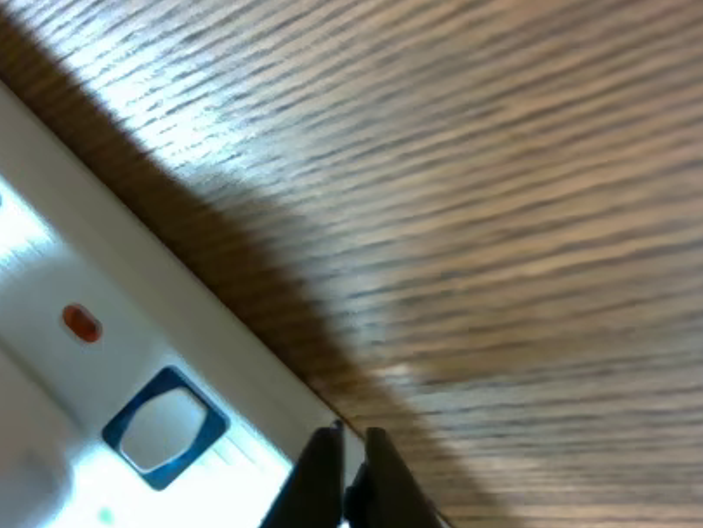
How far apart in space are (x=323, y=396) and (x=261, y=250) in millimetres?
33

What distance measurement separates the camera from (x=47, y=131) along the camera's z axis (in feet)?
0.351

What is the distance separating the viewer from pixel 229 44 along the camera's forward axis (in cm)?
8.8

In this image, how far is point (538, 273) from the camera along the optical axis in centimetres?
8.8

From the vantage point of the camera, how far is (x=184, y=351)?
100 mm

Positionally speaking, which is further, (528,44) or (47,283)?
(47,283)

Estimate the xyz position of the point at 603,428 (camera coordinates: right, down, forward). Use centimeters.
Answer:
(4.3, 2.8, 9.6)

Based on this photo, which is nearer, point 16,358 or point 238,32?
point 238,32

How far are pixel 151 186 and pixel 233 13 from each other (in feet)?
0.120

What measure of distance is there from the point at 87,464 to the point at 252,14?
3.59 inches

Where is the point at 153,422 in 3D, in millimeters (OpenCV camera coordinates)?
(-37, 29, 105)

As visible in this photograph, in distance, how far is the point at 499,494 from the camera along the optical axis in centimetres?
10.9

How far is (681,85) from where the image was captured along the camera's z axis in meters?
0.071

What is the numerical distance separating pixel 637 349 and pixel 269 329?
0.212 feet

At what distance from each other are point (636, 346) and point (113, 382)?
91mm

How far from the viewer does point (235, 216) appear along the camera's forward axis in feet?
0.334

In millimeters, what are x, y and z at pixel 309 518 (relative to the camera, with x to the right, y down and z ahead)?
(-5, 29, 65)

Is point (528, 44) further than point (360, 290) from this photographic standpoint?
No

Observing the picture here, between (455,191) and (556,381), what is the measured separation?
0.037 metres

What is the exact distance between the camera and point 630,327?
87mm

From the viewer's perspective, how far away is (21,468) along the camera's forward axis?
10.0 cm
